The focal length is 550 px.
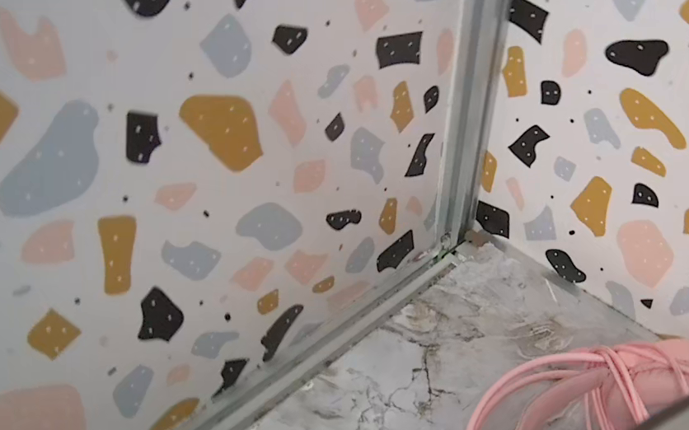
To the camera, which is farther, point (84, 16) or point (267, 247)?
point (267, 247)

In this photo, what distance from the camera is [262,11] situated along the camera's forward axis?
1.291ft

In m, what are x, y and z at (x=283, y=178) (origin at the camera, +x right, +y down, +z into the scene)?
(-0.040, -0.021, 0.452)

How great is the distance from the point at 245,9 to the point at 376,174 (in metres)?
0.178

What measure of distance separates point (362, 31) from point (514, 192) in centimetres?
22.0

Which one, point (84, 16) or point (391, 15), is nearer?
point (84, 16)

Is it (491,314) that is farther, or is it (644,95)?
(491,314)

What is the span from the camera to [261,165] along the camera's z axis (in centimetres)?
43.3

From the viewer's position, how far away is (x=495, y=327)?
47.7cm

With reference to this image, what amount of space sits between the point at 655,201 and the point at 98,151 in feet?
1.357

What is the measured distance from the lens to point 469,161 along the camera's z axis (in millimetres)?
574

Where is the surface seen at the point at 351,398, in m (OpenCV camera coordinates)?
(0.005, 0.132, 0.420)

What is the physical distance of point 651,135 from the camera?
0.445 m

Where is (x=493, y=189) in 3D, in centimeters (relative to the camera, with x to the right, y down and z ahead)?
(15.9, -2.5, 59.0)

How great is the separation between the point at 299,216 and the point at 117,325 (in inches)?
5.94

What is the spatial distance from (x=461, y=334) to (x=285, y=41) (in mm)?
245

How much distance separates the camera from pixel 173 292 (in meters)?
0.420

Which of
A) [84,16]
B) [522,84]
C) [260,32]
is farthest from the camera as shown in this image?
[522,84]

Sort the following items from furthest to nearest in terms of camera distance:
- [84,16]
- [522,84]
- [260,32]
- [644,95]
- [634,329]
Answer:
1. [522,84]
2. [634,329]
3. [644,95]
4. [260,32]
5. [84,16]

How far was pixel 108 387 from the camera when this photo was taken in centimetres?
40.9

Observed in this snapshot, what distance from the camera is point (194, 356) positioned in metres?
0.452

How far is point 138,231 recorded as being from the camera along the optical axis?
1.269 feet

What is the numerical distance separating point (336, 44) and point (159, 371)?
25.3 cm
